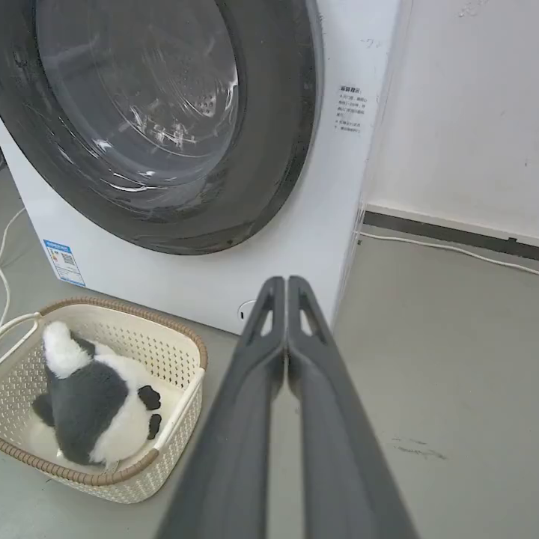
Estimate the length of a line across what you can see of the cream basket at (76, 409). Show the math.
Real size ≈ 25.4 cm
Opposite edges: (45, 473), (129, 304)
Size in pixels = √((129 − 45)² + (473 − 304)²) = 189 px
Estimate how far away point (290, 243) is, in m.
0.54
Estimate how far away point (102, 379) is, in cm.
51.9
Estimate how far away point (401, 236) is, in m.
1.04
